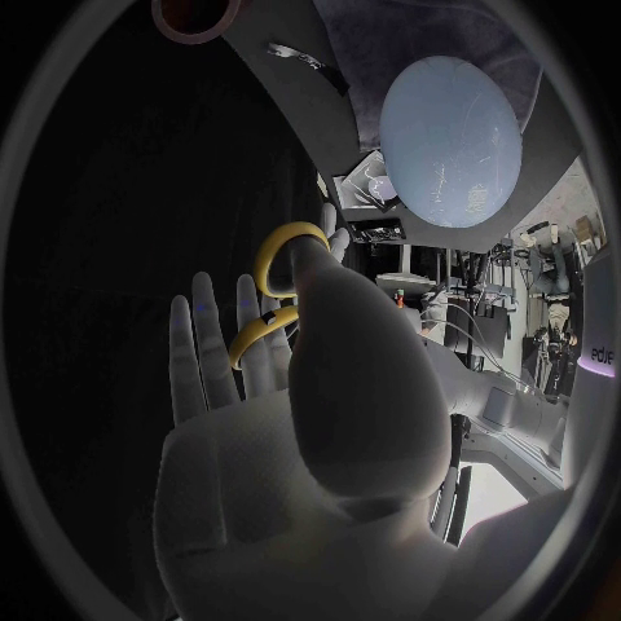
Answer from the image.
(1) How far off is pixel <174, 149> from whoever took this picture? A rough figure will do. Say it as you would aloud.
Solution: thirty centimetres
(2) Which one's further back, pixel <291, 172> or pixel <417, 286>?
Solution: pixel <417, 286>
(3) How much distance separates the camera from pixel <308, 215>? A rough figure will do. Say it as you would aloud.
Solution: ninety-nine centimetres
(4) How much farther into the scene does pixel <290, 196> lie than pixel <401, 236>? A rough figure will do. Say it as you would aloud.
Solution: twenty-four centimetres
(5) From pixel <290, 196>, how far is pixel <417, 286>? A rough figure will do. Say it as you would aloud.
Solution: one hundred thirty-four centimetres
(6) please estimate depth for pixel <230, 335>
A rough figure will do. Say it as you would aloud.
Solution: sixty centimetres
